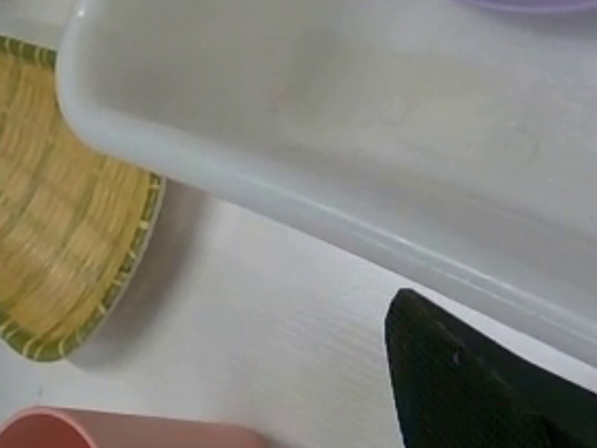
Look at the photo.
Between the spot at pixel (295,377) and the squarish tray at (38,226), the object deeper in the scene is the squarish tray at (38,226).
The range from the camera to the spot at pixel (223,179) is 28.7 cm.
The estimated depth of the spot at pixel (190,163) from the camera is 29.6 cm.
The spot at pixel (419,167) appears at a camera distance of 38.6 cm.
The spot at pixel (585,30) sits 35.4 cm from the camera.
